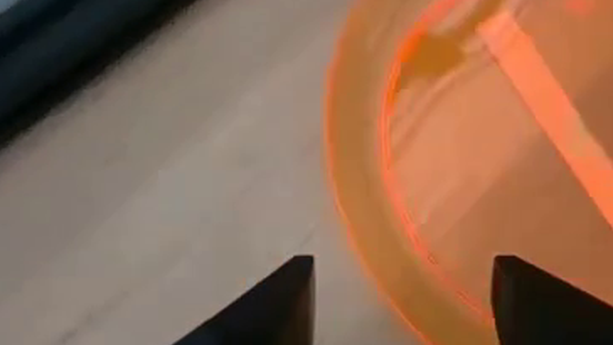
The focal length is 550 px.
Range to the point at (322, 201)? Maybe 5.9 inches.
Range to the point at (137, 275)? Maybe 5.6 inches.
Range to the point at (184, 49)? Maybe 6.3 inches.
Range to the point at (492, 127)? Maybe 6.2 inches.
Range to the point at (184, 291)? Maybe 5.6 inches.
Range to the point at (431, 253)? Maybe 5.8 inches.
